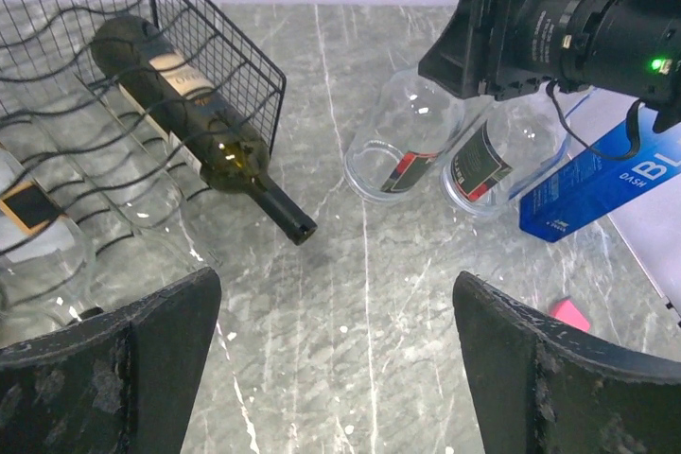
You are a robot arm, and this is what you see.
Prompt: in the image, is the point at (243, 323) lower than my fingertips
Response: yes

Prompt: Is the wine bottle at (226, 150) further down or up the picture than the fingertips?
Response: up

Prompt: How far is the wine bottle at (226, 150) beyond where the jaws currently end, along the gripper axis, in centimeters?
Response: 22.3 centimeters

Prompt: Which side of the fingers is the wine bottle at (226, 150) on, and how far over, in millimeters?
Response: left by 116 millimeters

